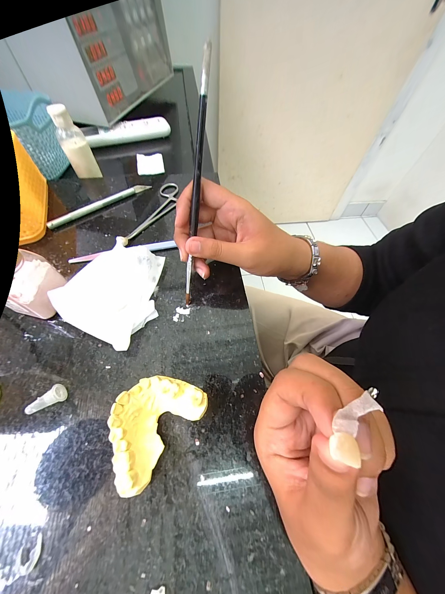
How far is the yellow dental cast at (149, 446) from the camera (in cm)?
15.3
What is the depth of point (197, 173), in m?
0.177
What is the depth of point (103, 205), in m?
0.279
